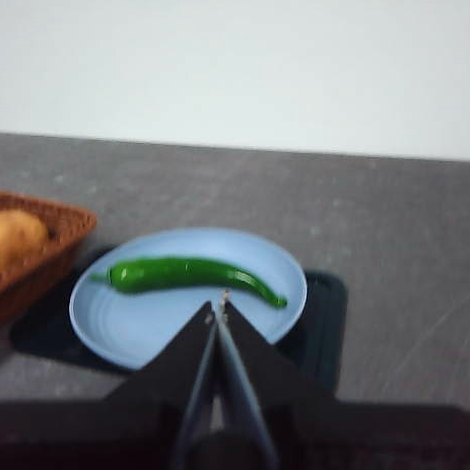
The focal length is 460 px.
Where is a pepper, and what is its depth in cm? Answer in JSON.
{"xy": [164, 272], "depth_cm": 41.4}
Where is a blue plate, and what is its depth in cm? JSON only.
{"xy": [126, 328], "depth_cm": 38.2}
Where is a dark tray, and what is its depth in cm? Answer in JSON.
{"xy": [43, 333], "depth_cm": 38.6}
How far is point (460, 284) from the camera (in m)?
0.421
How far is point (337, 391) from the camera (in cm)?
32.1
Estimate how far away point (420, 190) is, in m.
0.605
